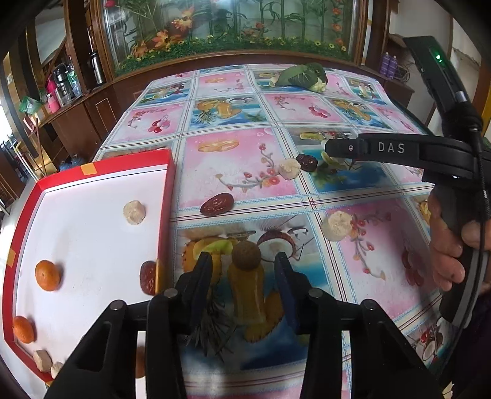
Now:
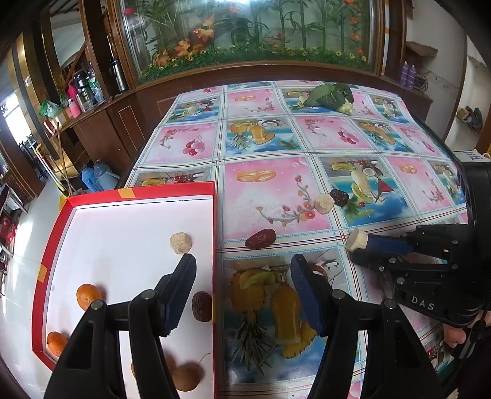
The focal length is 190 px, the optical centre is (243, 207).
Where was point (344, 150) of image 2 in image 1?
[314, 122]
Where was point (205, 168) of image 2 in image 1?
[168, 142]
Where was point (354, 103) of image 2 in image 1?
[328, 84]
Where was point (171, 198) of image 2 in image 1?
[130, 171]
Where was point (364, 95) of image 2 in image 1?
[339, 77]
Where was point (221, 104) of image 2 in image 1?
[191, 86]
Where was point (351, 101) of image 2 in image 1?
[325, 81]
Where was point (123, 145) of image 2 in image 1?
[100, 138]
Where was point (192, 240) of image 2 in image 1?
[146, 209]
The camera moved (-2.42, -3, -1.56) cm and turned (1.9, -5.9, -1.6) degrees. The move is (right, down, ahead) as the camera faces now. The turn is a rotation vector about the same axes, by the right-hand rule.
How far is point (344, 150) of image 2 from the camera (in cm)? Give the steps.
In image 1: (314, 122)
Lens distortion: too large to triangulate
Estimated depth ≈ 28.2 cm
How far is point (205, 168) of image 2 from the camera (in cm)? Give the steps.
In image 1: (168, 142)
Lens distortion: too large to triangulate
Estimated depth ≈ 28.1 cm
